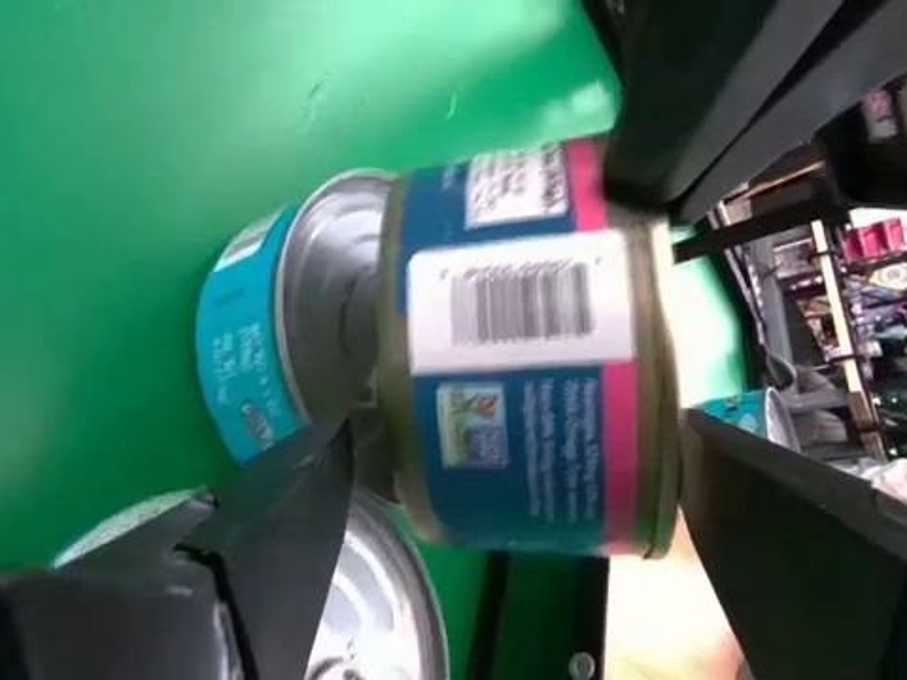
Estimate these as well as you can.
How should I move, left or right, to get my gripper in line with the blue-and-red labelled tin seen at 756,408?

Right.

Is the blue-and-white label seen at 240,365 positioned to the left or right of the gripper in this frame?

Left.

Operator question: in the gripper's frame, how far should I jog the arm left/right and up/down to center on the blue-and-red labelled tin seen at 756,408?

132 mm right and 73 mm down.

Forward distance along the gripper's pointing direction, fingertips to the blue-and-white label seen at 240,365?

18 mm.

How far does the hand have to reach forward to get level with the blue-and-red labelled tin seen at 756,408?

157 mm.

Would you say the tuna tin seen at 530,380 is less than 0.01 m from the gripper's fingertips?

Nope.

